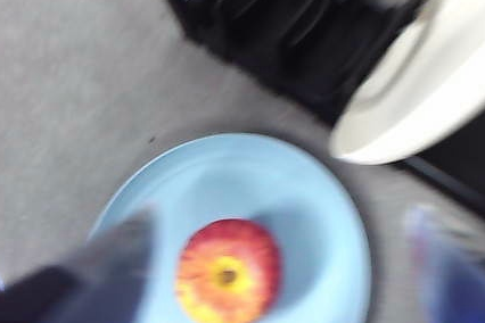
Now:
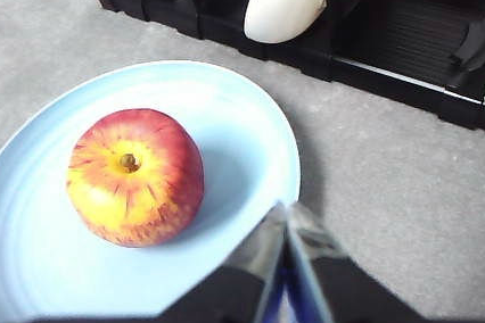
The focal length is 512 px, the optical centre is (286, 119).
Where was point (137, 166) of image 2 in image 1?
[236, 282]
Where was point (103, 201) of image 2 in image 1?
[209, 314]
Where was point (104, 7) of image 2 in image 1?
[186, 36]
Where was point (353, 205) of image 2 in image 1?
[406, 305]
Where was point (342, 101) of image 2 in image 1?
[404, 194]
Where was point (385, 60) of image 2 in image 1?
[451, 159]
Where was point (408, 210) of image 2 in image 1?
hidden
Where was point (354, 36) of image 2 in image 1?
hidden
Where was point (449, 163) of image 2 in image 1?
out of view
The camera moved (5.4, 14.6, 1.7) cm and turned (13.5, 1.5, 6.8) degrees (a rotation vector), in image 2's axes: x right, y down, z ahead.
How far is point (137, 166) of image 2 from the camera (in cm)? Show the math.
Match in image 1: (236, 282)
Lens distortion: small
Without the rotation = (236, 282) rotated by (-13.5, -1.5, -6.8) degrees = (246, 435)
Parallax in y = 435 - 166 = 269 px
Pixels from centre = 435 - 119 = 316 px
Depth = (focal length * move down - pixels from centre * move ahead) / parallax = (512 * 14.6 - 316 * 1.7) / 269 = (7475.2 - 537.2) / 269 = 6938 / 269 = 25.8 cm
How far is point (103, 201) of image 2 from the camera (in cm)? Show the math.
Match in image 1: (209, 314)
Lens distortion: small
Without the rotation = (209, 314) rotated by (-13.5, -1.5, -6.8) degrees = (219, 480)
Parallax in y = 480 - 201 = 279 px
Pixels from centre = 480 - 119 = 361 px
Depth = (focal length * move down - pixels from centre * move ahead) / parallax = (512 * 14.6 - 361 * 1.7) / 279 = (7475.2 - 613.7) / 279 = 6861.5 / 279 = 24.6 cm
